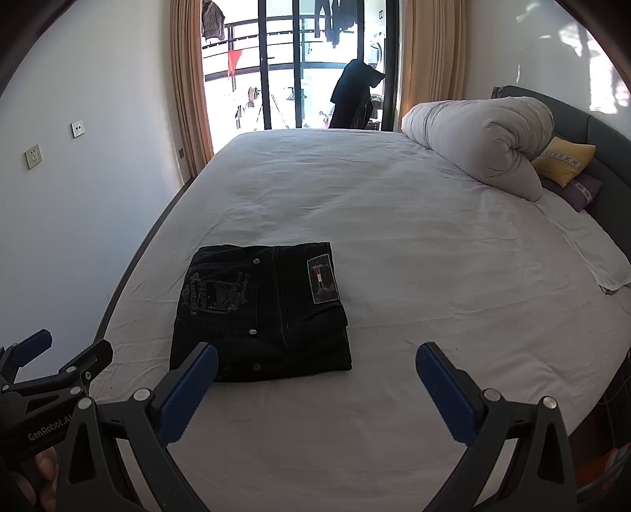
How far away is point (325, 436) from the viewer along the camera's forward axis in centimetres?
22.7

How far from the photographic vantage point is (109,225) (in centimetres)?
141.8

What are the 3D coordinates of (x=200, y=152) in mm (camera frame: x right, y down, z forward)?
(-1639, -1691, 2856)

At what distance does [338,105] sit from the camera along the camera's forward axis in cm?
154.5

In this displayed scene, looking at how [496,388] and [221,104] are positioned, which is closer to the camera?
[496,388]

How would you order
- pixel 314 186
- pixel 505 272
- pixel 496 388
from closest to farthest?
1. pixel 496 388
2. pixel 505 272
3. pixel 314 186

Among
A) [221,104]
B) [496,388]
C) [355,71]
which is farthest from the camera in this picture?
[221,104]

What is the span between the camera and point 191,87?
2140 mm

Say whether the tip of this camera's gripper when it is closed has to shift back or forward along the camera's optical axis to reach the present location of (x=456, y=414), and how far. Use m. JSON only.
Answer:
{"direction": "back", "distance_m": 0.060}

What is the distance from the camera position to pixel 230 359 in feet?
0.83

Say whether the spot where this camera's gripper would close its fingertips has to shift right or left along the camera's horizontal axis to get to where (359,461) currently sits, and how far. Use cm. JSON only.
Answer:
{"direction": "right", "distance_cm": 4.7}

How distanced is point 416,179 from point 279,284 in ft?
2.12

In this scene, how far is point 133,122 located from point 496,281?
2783mm

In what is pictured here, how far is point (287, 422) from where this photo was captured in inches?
9.41

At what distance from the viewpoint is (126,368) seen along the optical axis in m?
0.26

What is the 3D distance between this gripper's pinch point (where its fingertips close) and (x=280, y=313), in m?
0.18

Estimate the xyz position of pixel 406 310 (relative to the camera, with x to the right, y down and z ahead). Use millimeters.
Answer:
(140, 61, 354)

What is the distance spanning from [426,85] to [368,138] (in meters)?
1.42

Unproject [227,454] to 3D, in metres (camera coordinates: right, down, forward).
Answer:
(-0.101, 0.209, 0.205)

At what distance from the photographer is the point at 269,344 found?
10.58 inches

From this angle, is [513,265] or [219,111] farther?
[219,111]

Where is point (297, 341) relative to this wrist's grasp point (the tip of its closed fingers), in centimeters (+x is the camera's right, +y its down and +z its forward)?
(-2.2, 4.5, 14.5)

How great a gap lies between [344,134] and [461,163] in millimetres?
652

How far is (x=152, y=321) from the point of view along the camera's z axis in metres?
0.32

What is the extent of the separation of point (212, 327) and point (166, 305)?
0.13 metres

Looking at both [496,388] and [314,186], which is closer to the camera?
[496,388]

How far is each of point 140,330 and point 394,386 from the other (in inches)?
15.20
